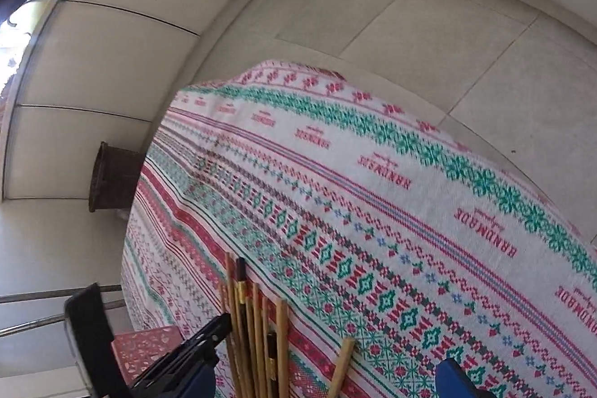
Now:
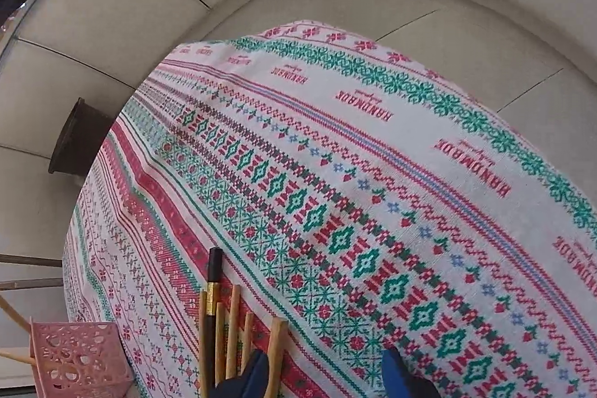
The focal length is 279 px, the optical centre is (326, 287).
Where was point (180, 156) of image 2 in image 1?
[202, 193]
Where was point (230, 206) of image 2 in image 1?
[242, 227]
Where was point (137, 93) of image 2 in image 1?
[157, 139]
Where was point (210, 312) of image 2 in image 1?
[241, 302]
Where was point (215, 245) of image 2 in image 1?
[238, 256]
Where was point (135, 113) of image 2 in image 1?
[160, 159]
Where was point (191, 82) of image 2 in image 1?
[197, 132]
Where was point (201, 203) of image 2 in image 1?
[224, 227]
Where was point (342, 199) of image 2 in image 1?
[306, 213]
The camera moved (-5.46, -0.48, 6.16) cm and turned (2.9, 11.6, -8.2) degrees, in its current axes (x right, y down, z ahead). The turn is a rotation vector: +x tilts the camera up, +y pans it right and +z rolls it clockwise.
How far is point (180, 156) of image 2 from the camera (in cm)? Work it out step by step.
In image 1: (202, 193)
Lens distortion: too large to triangulate
Depth ≈ 18.8 cm
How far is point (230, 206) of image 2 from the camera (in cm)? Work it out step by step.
In image 1: (242, 227)
Lens distortion: too large to triangulate
Depth ≈ 16.3 cm
